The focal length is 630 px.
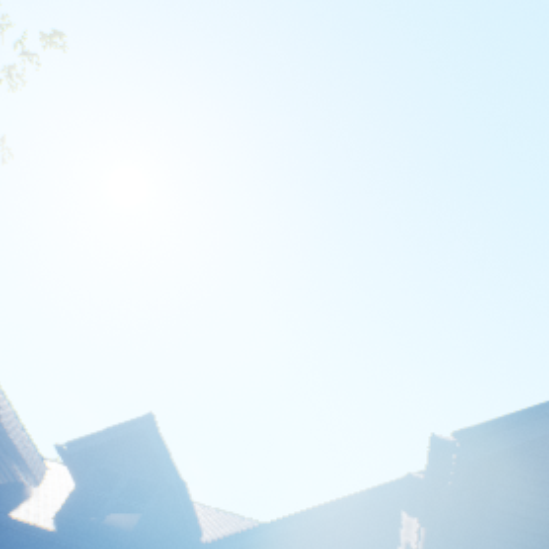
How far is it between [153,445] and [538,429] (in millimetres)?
10281

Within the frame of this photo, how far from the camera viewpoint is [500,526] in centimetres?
604

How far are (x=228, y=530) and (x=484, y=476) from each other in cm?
1142

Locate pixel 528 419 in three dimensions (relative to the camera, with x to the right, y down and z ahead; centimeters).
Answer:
(265, 156, 640)

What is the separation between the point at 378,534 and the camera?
12.5 metres

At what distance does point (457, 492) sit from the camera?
21.4ft

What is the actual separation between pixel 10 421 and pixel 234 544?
25.6 feet

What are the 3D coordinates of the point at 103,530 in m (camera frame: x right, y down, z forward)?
(-3.84, 5.80, 13.37)

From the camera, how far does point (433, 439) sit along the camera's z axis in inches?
244

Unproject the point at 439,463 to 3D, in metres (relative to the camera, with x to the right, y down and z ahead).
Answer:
(1.72, 2.00, 6.31)

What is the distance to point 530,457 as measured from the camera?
668 cm

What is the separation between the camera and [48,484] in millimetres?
17272

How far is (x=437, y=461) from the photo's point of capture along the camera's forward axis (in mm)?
6300

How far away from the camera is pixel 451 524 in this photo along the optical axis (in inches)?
271

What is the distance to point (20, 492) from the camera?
51.3ft
